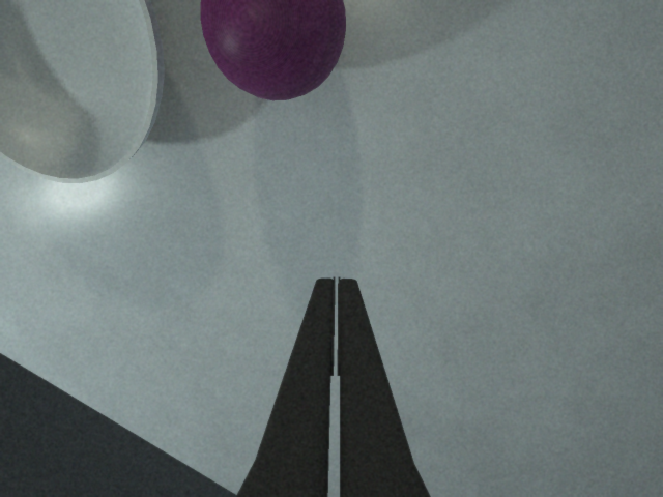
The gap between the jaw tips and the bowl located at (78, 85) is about 23.6 centimetres.
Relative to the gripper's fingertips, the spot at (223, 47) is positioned 4.9 centimetres left, 6.1 centimetres up and 8.6 centimetres forward.
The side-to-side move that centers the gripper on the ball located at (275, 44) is 2.6 centimetres left.
